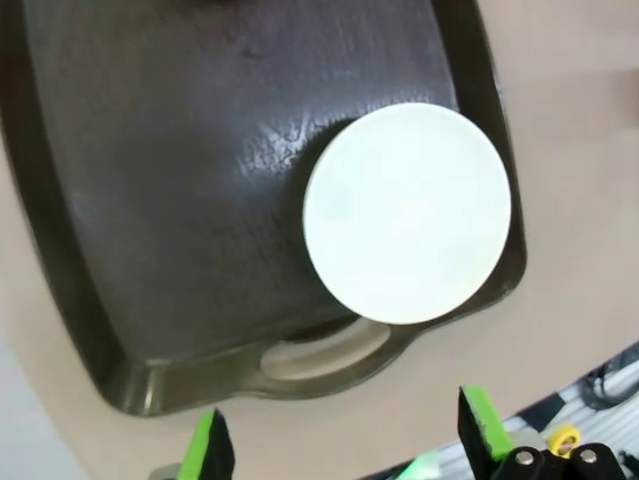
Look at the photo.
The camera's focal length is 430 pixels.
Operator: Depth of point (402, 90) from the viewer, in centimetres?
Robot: 25.8
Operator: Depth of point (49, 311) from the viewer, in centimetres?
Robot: 22.6
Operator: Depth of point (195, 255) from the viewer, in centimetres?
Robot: 24.5
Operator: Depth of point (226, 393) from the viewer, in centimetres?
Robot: 24.3
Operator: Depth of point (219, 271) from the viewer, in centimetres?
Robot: 25.1
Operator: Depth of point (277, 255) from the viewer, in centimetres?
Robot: 25.8
